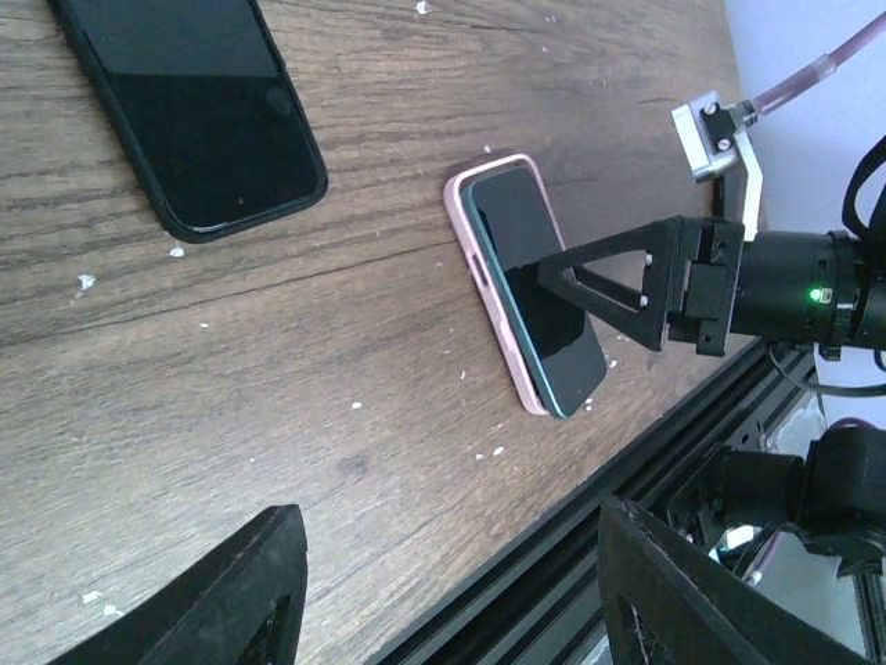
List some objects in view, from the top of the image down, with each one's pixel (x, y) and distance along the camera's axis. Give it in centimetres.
black smartphone: [200, 97], 21.2 cm
black smartphone: [508, 211], 31.8 cm

